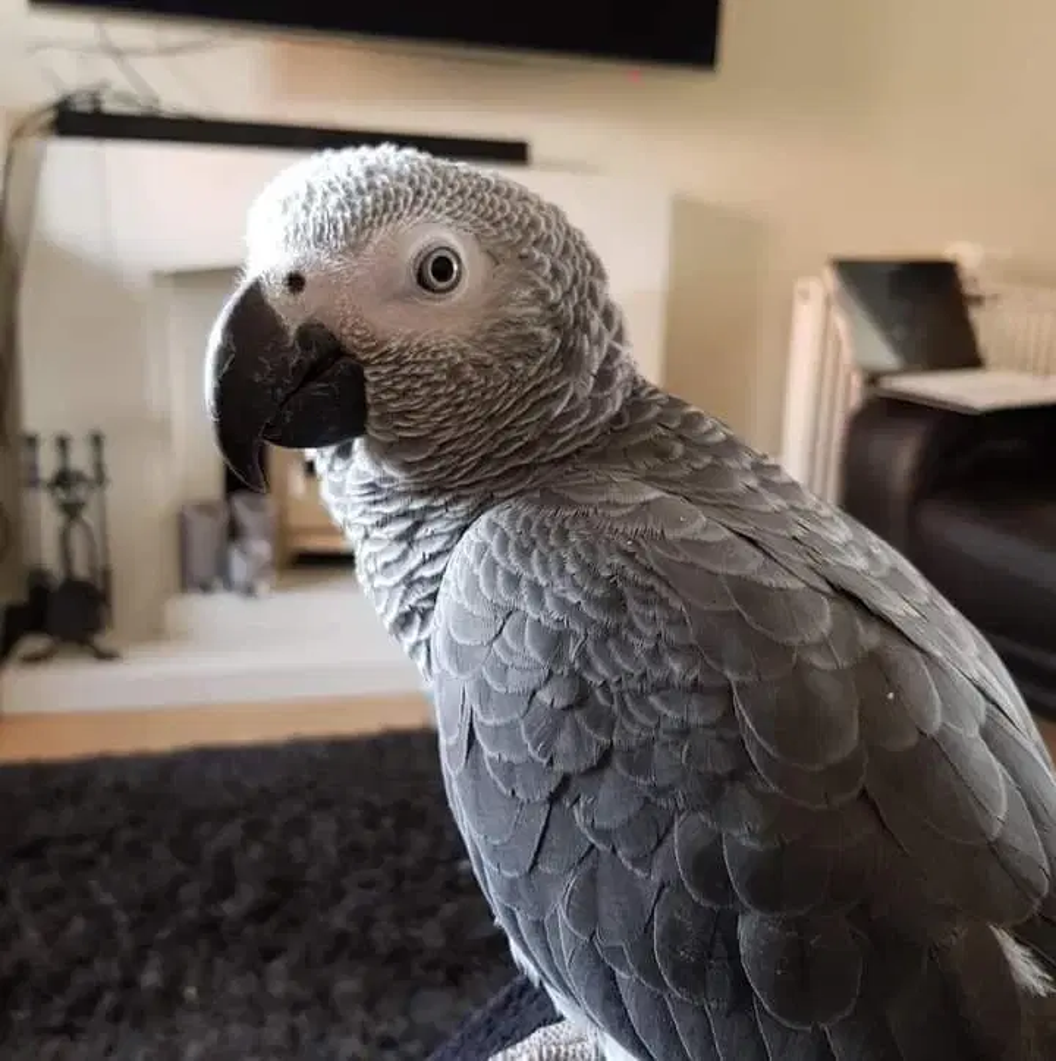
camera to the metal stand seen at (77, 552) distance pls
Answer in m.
The metal stand seen at (77, 552) sits about 3.69 m away.

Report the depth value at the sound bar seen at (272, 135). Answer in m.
The sound bar seen at (272, 135) sits about 3.54 m away.

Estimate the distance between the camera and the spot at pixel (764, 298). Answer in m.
Estimated at 4.23 m.

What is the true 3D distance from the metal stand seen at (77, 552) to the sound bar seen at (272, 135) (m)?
About 0.90 m, straight-line.

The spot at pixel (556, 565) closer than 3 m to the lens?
Yes.

